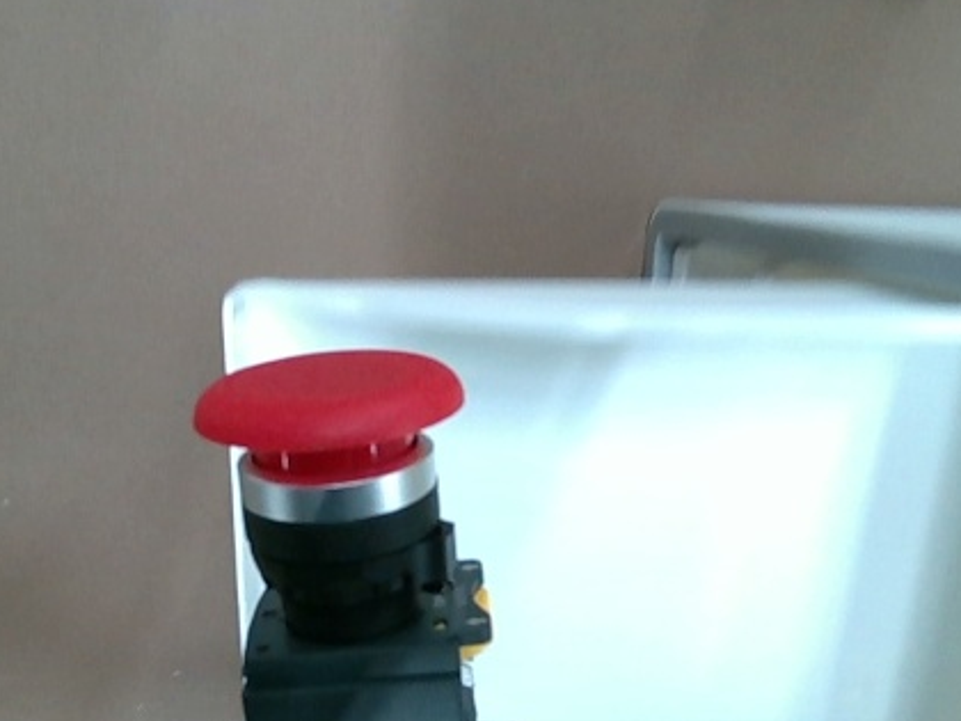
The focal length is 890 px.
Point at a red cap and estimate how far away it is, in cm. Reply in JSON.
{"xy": [321, 415], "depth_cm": 12.3}
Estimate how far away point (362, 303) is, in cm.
26.9
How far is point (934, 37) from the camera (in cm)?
36.0
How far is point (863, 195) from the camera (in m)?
0.380
